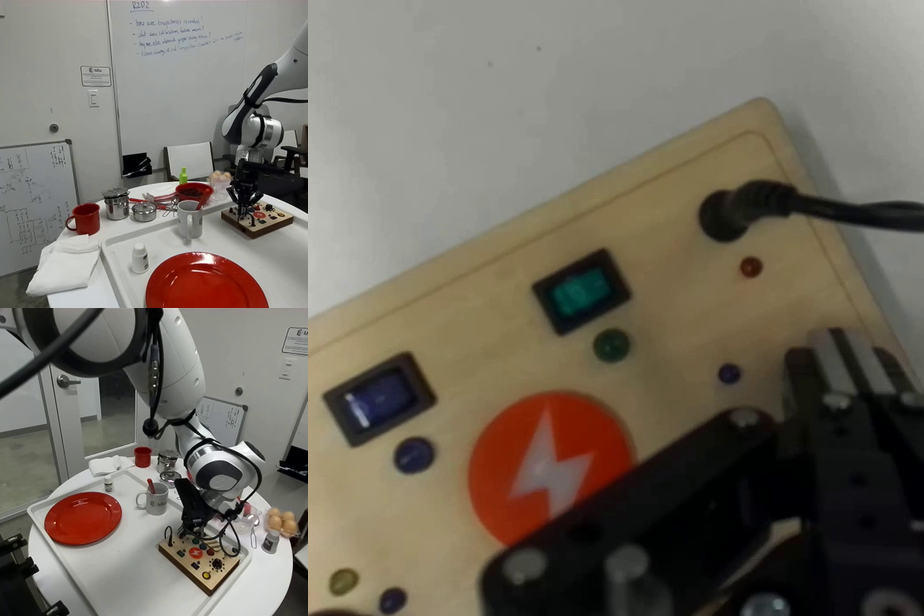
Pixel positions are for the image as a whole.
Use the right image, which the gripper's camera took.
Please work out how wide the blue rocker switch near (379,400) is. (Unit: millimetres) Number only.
14

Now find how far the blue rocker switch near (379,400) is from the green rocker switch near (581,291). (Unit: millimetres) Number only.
53

